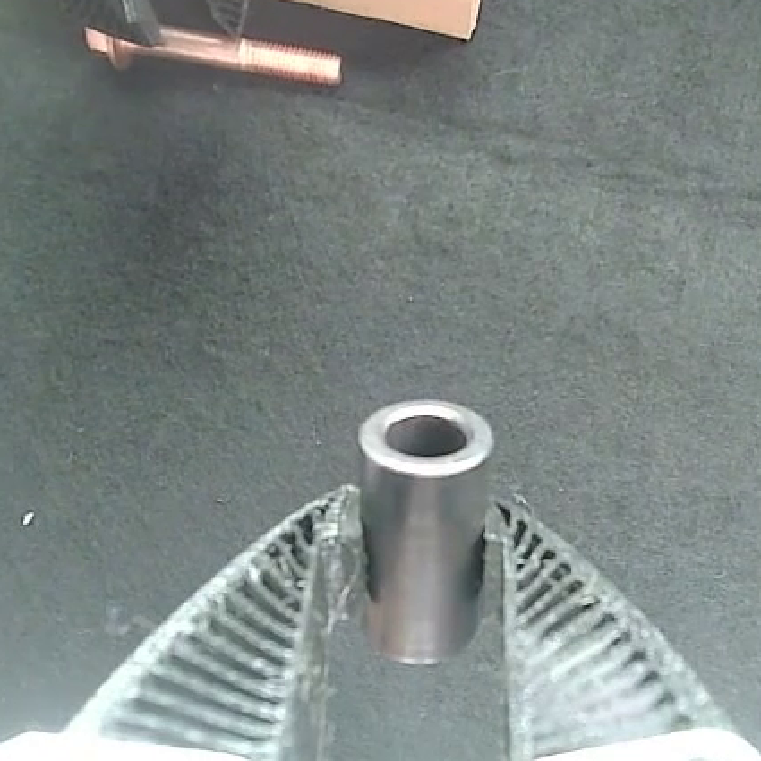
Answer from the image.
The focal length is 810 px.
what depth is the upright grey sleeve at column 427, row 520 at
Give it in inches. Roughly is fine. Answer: 5 inches.
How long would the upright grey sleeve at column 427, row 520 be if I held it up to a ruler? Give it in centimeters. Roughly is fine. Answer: 4 centimeters.
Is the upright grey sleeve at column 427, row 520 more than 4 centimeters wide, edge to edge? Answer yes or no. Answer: No.
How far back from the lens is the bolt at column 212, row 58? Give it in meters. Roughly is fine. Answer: 0.26 meters.
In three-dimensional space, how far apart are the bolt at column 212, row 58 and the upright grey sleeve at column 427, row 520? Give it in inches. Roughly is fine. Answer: 8 inches.
